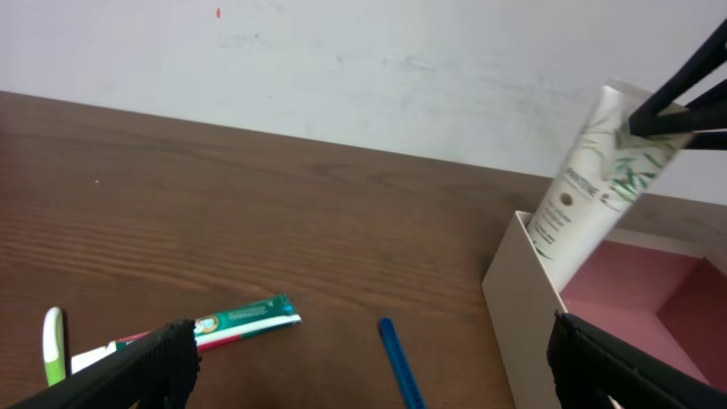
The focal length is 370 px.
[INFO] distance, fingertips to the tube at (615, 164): 0.226 meters
